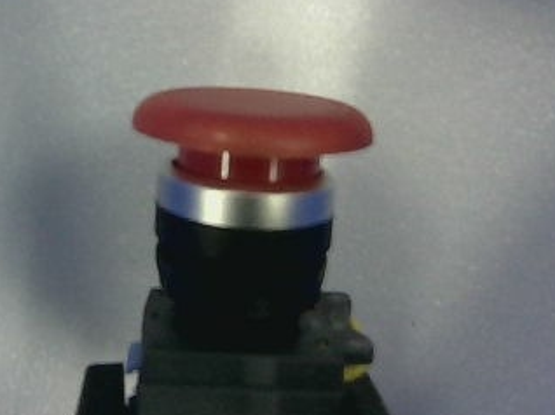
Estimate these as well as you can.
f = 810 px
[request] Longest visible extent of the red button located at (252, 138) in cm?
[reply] 3.7 centimeters
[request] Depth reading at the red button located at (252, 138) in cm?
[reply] 12.9 centimeters
